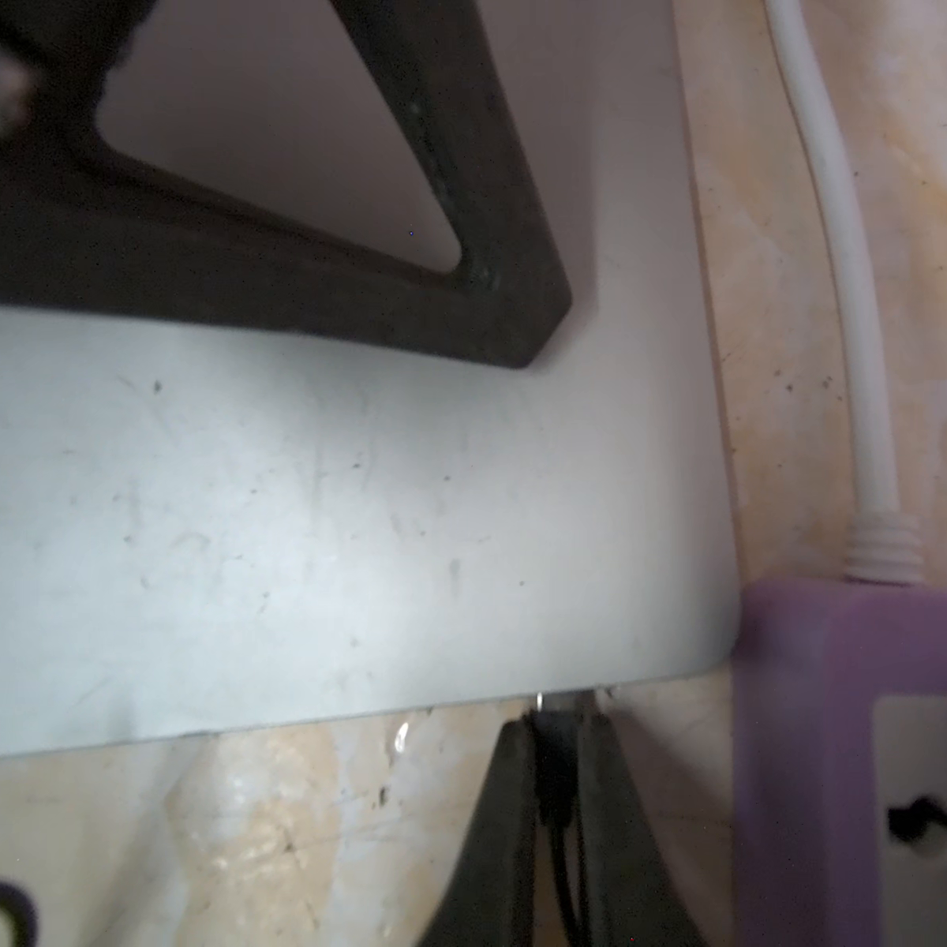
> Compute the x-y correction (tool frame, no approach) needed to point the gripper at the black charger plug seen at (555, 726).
0.000 m right, 0.006 m up
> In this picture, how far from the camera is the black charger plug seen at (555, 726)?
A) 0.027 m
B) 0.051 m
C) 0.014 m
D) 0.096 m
D
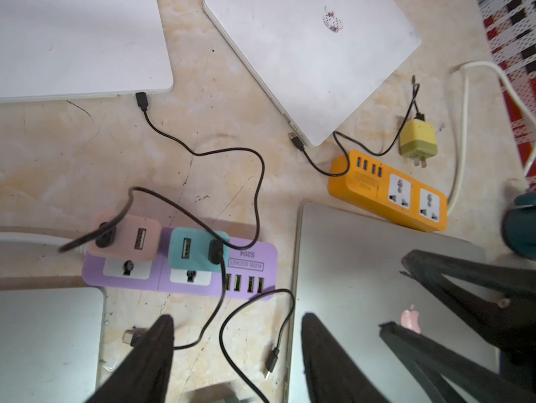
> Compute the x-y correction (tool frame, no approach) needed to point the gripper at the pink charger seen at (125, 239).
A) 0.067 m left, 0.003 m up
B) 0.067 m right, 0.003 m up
A
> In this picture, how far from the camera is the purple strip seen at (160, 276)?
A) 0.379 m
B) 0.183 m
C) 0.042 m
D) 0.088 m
B
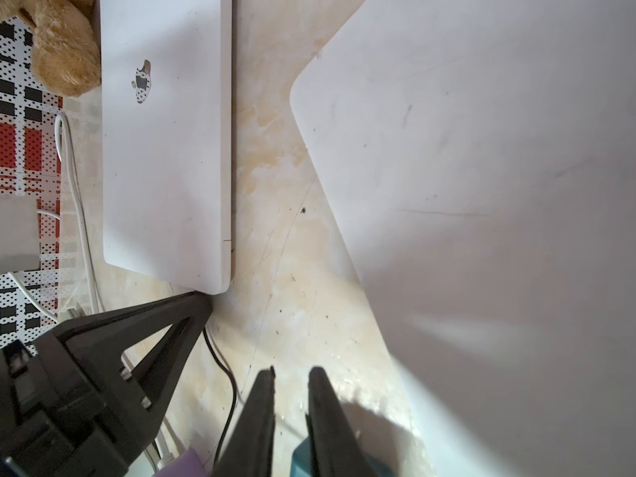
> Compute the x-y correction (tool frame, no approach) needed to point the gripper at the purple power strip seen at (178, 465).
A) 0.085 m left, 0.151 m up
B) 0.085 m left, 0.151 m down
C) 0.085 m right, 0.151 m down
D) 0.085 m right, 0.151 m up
B
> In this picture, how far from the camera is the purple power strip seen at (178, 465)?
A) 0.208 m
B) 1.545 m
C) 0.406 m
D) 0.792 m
A
